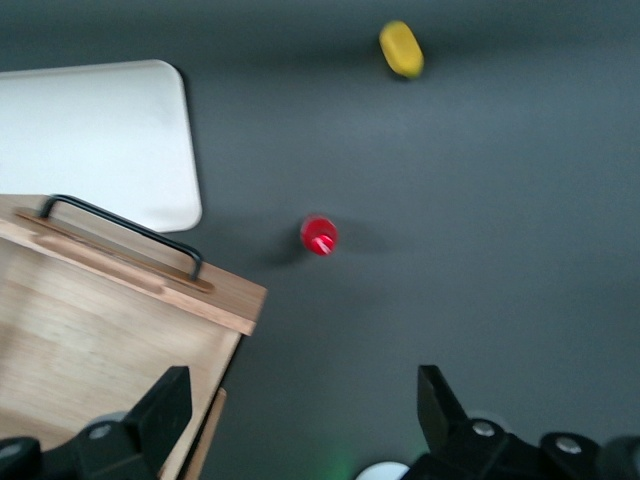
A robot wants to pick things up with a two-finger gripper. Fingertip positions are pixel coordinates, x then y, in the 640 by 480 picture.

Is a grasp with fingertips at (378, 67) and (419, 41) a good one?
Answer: Yes

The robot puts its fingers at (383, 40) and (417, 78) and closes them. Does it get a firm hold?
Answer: No

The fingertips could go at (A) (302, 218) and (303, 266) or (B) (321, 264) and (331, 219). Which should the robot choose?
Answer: B

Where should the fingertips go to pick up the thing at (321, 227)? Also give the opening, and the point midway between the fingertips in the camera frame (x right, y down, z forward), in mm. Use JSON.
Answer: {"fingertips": [[297, 241], [345, 233]], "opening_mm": 65, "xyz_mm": [-4, -4, 514]}

